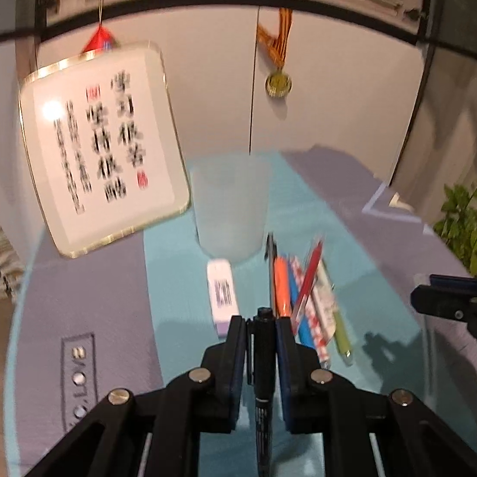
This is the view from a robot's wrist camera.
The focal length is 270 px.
Q1. Reading the photo row by row from the top, which of the translucent cup or the white eraser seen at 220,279 would you reach first?
A: the translucent cup
B: the white eraser
A1. A: the translucent cup

Q2. If someone denied that the black pen seen at 263,323 is nearer the camera than the translucent cup, would they be wrong or right?
A: right
B: wrong
A2. B: wrong

Q3. In top-left-origin pixel coordinates, is the y of the orange pen seen at 282,298 minus the y of the translucent cup negative or positive?
A: negative
B: positive
A3. B: positive

Q4. In a depth map from this camera where larger values mean farther, would the black pen seen at 263,323 have a smaller value than the white eraser?
A: yes
B: no
A4. A: yes

